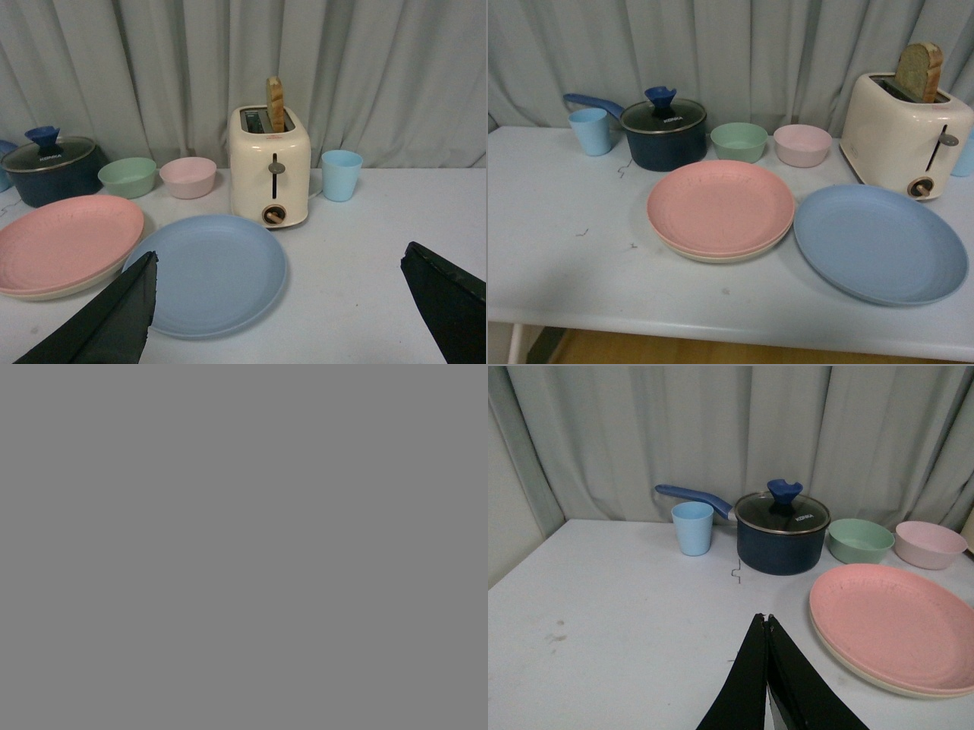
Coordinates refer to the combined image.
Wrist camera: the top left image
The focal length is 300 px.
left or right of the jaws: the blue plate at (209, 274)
left

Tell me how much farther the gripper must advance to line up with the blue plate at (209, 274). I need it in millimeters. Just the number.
232

